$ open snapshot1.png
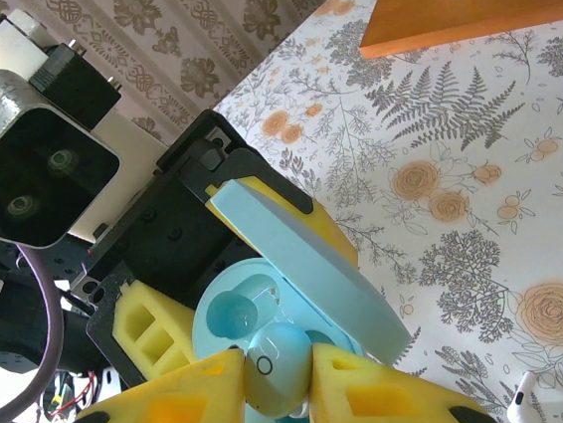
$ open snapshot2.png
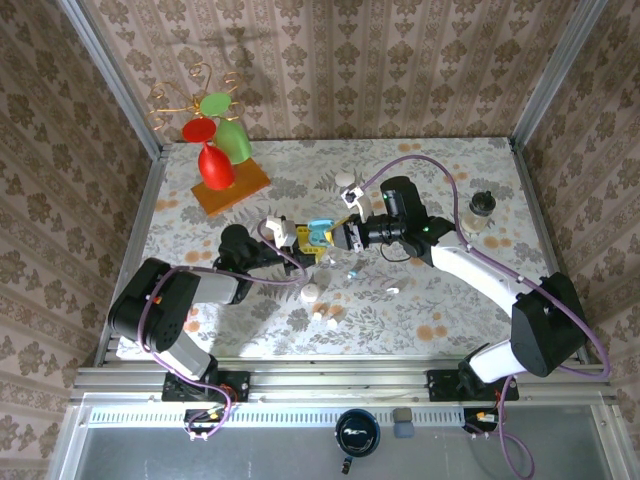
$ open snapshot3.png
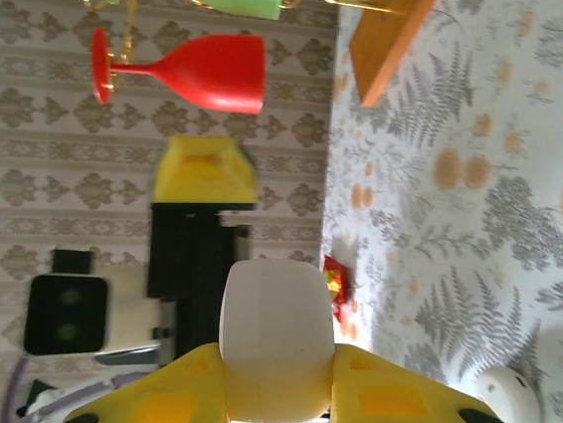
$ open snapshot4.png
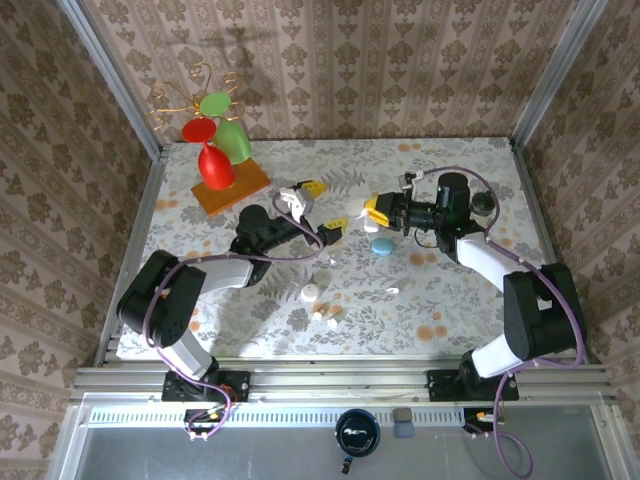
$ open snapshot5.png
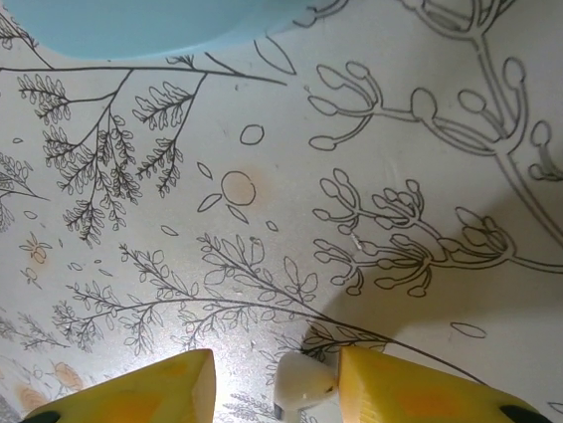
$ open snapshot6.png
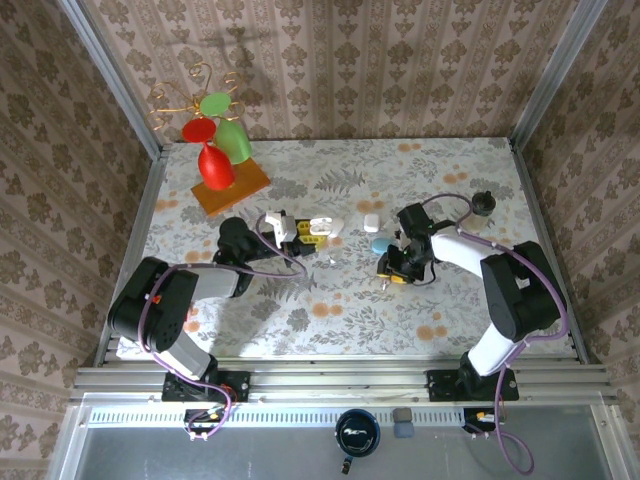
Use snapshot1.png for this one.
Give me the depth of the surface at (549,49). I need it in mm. 340 mm.
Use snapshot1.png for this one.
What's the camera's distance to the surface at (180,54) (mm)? 620 mm.
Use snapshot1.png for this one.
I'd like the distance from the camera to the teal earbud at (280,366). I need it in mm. 83 mm.
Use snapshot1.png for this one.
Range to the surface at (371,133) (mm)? 402 mm.
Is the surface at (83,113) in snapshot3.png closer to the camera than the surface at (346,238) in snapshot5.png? No.
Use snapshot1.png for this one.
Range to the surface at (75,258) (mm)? 246 mm.
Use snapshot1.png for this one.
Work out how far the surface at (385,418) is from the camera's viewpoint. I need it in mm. 60 mm.
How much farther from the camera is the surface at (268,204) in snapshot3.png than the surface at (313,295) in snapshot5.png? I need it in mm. 699 mm.
